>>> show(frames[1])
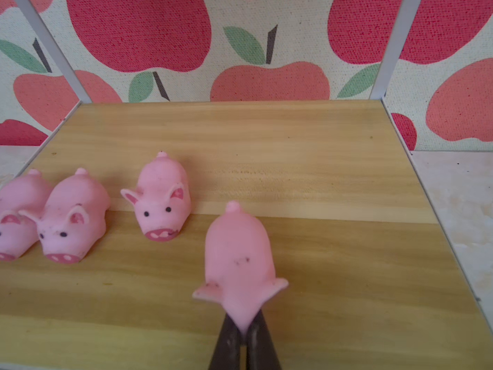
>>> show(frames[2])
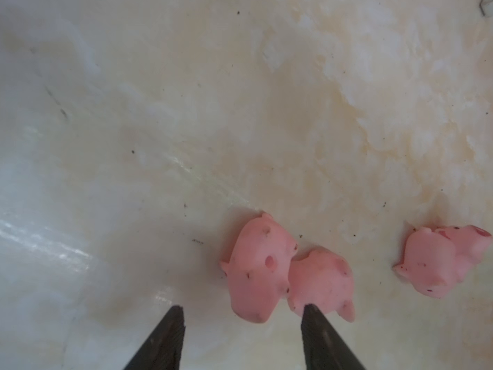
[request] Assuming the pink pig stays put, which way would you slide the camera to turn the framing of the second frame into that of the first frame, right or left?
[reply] right
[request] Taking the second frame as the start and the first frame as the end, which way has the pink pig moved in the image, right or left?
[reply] left
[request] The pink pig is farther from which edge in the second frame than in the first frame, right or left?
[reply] left
